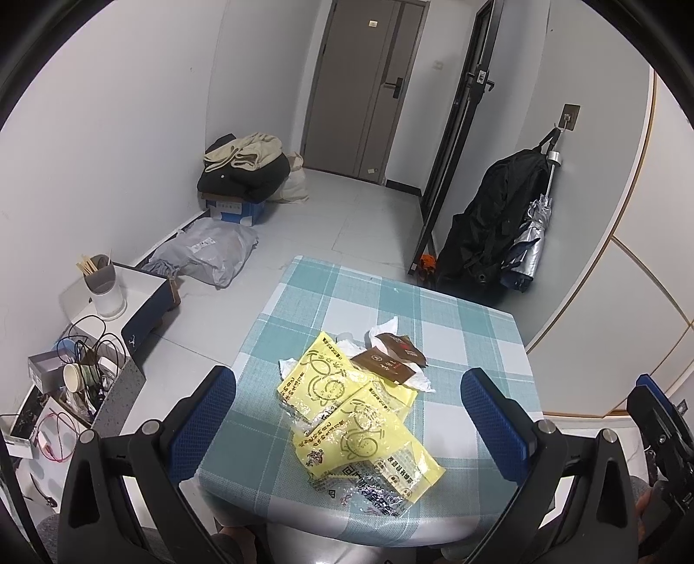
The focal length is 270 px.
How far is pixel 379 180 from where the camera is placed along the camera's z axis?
2384 millimetres

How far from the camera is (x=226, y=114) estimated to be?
3.562 ft

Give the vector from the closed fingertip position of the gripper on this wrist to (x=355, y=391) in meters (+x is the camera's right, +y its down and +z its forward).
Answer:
(0.010, 0.057, 0.116)

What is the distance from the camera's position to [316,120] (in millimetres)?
2101

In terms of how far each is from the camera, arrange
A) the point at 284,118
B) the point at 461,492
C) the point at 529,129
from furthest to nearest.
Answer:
the point at 284,118, the point at 529,129, the point at 461,492

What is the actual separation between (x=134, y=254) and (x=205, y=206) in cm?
53.7

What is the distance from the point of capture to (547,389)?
555 mm

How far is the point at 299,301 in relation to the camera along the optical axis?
384 mm

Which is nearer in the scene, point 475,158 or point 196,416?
point 196,416

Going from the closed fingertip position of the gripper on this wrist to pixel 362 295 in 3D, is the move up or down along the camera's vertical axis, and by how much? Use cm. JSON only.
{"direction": "up", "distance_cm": 3.6}

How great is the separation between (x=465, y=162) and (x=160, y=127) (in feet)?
4.45

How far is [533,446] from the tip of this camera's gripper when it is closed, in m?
0.10

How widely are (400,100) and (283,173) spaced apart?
58.01 inches

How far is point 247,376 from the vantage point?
0.28m

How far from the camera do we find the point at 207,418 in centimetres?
7.7

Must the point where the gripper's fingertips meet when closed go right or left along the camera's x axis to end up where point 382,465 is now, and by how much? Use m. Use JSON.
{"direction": "right", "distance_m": 0.035}

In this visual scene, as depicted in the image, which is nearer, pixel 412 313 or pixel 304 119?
pixel 412 313

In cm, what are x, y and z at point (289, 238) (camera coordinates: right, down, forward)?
(-28.5, -28.8, 131.4)

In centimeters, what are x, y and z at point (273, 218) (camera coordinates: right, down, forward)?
(-41.4, -44.8, 145.9)

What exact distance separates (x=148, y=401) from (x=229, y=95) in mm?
1436

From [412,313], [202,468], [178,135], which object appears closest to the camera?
[202,468]

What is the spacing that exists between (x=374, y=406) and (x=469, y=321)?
27.2 cm

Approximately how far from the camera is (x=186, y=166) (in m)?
0.96

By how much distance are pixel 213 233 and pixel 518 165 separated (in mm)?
1081

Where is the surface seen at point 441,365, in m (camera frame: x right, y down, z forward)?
(0.132, 0.097, 0.346)

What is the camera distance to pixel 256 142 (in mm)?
1115

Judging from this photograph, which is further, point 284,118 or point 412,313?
point 284,118
